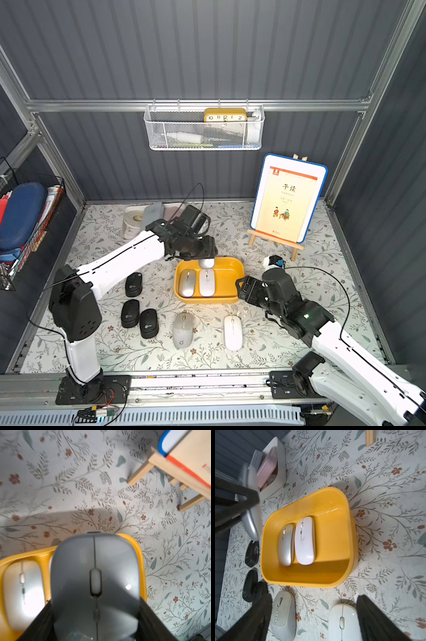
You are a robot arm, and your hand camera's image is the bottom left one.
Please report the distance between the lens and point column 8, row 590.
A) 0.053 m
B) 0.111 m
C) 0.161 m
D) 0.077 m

C) 0.161 m

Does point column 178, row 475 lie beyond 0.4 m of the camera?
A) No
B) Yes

A) No

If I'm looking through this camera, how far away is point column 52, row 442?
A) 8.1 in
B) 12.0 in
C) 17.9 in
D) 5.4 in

A) 8.1 in

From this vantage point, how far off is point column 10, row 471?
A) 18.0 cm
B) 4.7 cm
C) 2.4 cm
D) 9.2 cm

A) 18.0 cm

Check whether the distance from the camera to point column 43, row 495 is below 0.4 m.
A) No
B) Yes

B) Yes

